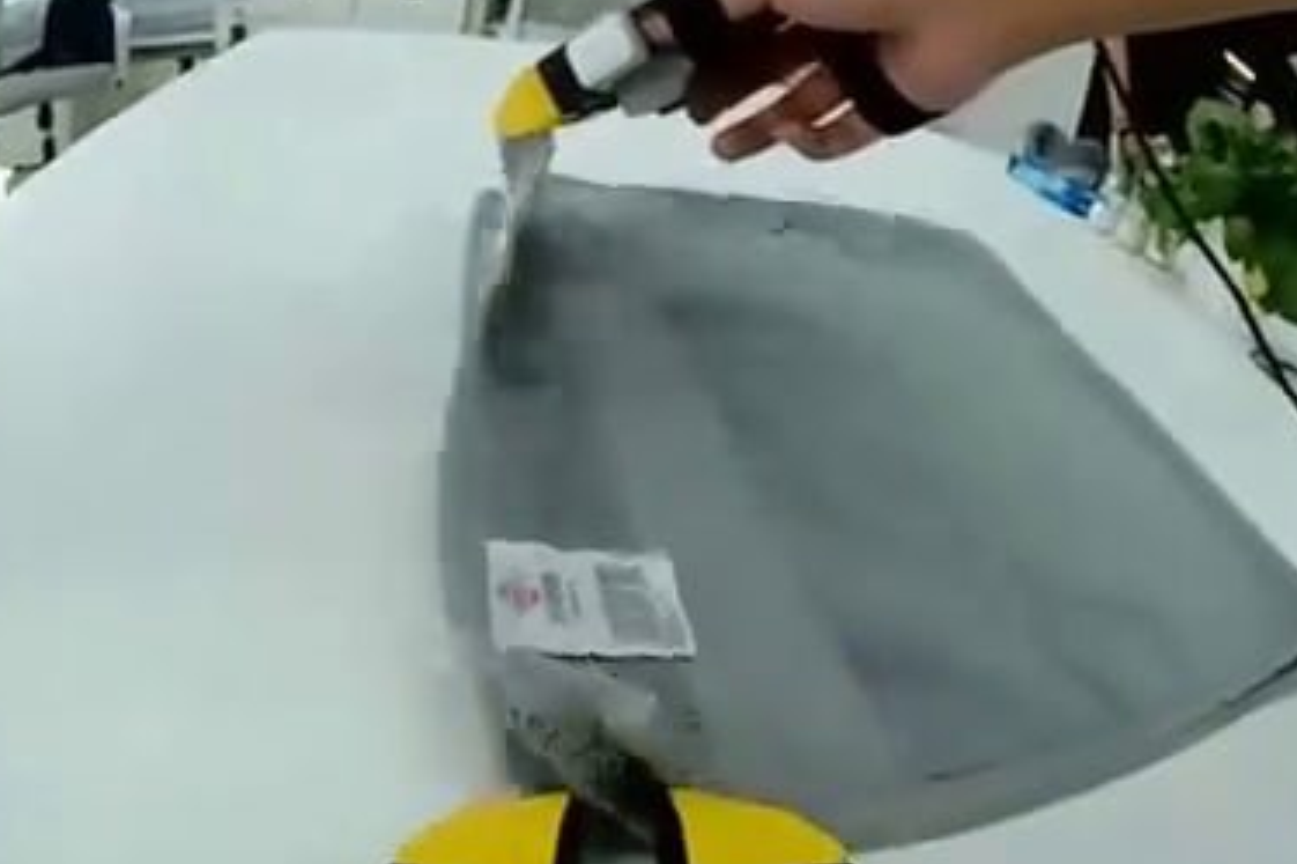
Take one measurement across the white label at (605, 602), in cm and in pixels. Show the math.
Physical size: about 4.7 cm
Opposite edges: (490, 594), (680, 608)
Apparent size = sqrt((680 - 490)^2 + (608 - 594)^2) = 191 px
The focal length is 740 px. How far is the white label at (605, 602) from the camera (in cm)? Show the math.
Depth = focal length * physical size / apparent size = 740 * 4.7 / 191 = 18.2 cm
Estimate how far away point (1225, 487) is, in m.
0.335
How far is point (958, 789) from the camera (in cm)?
15.6
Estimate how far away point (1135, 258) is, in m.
0.835
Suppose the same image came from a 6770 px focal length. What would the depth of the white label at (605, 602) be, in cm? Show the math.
Depth = focal length * physical size / apparent size = 6770 * 4.7 / 191 = 166.6 cm
